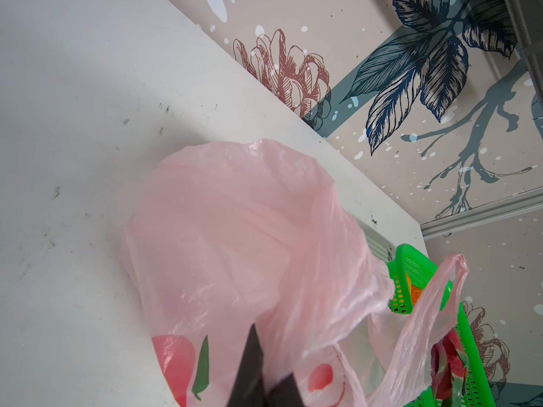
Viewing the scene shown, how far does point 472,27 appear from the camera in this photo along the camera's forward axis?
429mm

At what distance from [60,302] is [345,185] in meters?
0.553

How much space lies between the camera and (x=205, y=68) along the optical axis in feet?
1.311

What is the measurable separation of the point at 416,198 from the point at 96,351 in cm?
87.5

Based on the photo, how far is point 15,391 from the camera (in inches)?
6.00

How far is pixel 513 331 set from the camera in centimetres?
64.5

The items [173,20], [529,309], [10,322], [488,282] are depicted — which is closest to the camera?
[10,322]

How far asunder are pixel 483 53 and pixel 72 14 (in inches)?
26.48

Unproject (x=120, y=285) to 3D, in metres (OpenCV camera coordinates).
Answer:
(-0.139, 0.070, 0.212)

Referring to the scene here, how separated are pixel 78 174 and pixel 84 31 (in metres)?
0.183

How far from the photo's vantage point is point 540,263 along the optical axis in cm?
65.6

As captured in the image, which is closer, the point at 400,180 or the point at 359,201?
the point at 359,201

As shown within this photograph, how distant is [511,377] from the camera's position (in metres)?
0.619

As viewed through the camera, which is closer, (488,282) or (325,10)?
(325,10)

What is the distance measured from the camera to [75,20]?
27.2 cm

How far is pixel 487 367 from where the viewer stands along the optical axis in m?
0.657

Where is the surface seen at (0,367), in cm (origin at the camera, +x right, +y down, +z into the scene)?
(-18.2, 10.3, 15.2)

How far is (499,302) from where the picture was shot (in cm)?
68.6

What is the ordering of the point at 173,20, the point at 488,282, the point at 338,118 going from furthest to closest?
1. the point at 488,282
2. the point at 338,118
3. the point at 173,20

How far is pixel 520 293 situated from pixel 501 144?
0.380 meters

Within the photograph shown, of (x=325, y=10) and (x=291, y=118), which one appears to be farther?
(x=291, y=118)

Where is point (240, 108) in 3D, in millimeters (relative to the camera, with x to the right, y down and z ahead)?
(-58, -162, 426)

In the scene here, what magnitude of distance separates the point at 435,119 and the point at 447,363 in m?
0.479
